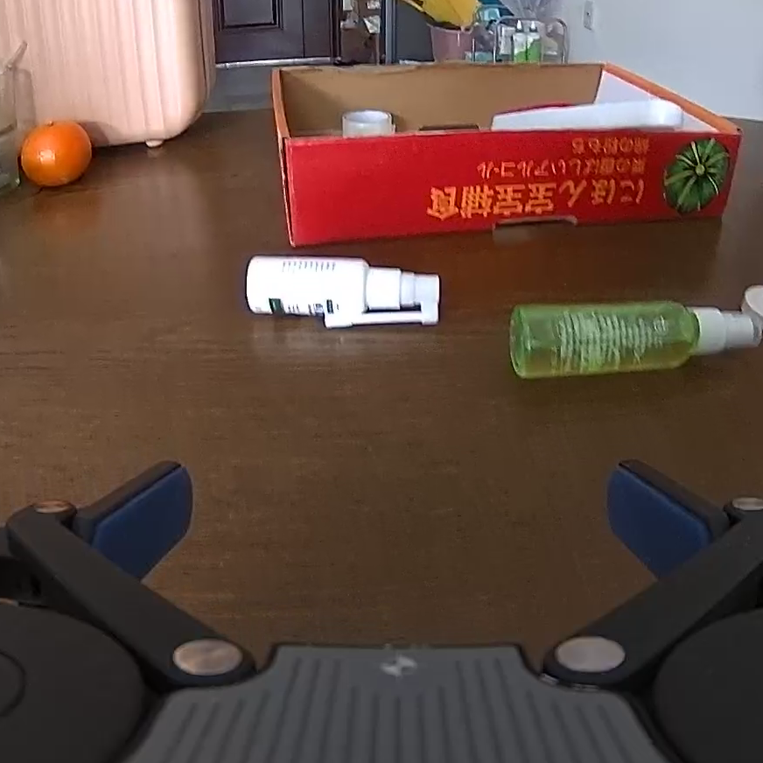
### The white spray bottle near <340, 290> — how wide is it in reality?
Approximately 36 mm

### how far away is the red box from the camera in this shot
Approximately 414 mm

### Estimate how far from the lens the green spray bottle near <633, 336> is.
Approximately 282 mm

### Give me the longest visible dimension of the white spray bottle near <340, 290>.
Approximately 99 mm

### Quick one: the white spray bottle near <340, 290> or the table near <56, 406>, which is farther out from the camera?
The white spray bottle

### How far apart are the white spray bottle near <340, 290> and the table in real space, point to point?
Approximately 150 mm

